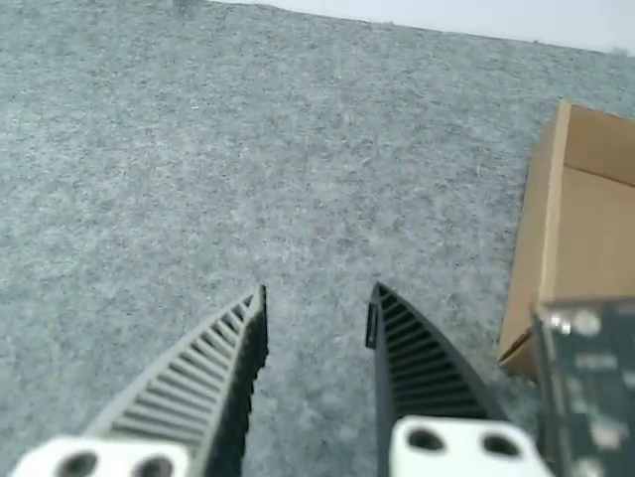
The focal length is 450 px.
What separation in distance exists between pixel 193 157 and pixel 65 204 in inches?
2.93

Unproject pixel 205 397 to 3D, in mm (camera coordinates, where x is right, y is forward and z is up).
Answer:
(-22, 90, -31)

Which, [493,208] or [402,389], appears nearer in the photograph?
[402,389]

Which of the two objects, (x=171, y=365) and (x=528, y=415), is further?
(x=528, y=415)

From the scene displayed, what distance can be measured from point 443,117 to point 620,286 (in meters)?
0.151

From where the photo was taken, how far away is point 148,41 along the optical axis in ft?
1.113

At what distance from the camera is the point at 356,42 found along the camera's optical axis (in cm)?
35.8

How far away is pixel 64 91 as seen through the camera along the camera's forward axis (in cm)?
30.0

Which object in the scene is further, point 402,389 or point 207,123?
point 207,123

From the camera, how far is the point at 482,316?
0.224 metres

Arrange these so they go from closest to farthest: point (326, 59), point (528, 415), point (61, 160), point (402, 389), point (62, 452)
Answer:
point (62, 452), point (402, 389), point (528, 415), point (61, 160), point (326, 59)

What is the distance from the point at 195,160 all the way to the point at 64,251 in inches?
3.45

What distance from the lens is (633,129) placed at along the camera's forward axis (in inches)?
10.19

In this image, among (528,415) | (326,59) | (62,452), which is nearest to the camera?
(62,452)

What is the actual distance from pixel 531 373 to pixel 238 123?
220 millimetres

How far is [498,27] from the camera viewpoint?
1.245 ft

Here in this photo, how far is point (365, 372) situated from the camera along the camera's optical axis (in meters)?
0.204

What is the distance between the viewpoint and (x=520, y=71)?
34.9 centimetres

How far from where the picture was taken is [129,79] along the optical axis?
12.24 inches

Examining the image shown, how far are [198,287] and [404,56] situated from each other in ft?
0.805

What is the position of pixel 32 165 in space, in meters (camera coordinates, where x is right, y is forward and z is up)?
(-0.167, 0.262, 0.044)

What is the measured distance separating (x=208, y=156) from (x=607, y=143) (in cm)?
24.1

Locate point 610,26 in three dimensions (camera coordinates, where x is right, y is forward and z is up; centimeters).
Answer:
(24.0, 36.5, 17.6)
